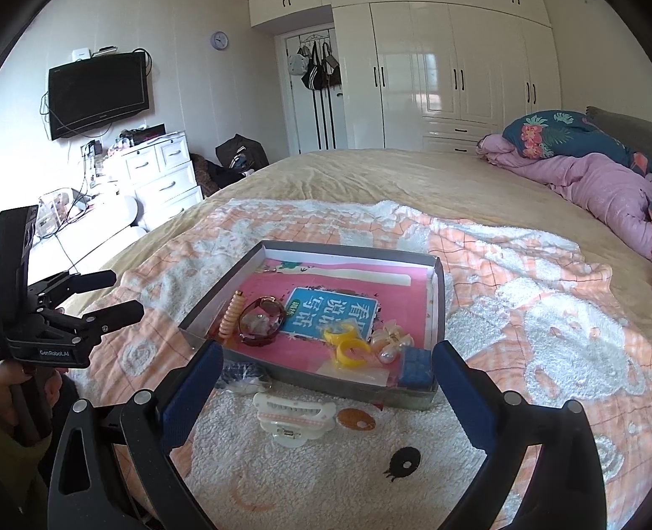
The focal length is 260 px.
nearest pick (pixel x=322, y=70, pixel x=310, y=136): Pixel x=322, y=70
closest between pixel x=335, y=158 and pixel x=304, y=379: Pixel x=304, y=379
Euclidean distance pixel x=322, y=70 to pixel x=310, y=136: 96.3 cm
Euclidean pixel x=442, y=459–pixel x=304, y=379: 15.3 cm
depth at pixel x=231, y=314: 29.4 cm
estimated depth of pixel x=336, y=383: 21.9 cm
